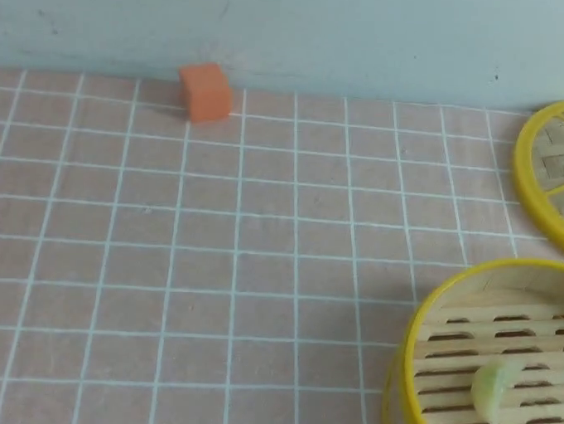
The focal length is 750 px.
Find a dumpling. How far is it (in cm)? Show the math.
Position in the image: (497, 374)
Endpoints: (479, 415), (502, 360)
Size in pixels = √((502 - 479)² + (415 - 360)²) = 60 px
Physical size ≈ 4.1 cm
Depth = focal length · physical size / size in pixels = 750 · 4.1 / 60 = 51.2 cm
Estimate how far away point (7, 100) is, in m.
0.649
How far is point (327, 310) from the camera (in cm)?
57.8
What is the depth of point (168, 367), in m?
0.525
